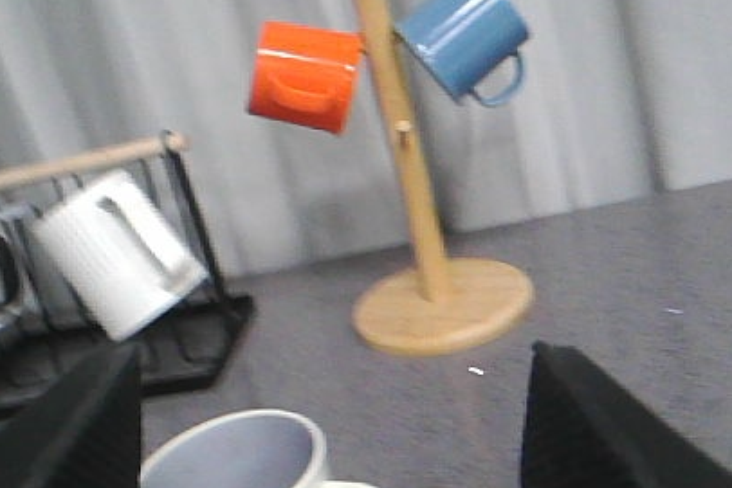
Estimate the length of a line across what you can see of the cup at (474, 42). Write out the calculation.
True size ≈ 6.9 cm
Edges: (433, 76), (514, 10)
Size in the image = √((514 − 433)² + (76 − 10)²) = 104 px
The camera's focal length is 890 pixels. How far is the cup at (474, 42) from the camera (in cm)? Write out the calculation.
Distance = focal length × true size ÷ size in the image = 890 × 6.9 ÷ 104 = 59.0 cm
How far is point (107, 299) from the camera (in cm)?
61.5
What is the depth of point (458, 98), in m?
0.610
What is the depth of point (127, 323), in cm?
62.2
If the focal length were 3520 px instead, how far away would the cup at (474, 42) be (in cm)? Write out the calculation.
Distance = focal length × true size ÷ size in the image = 3520 × 6.9 ÷ 104 = 233.5 cm
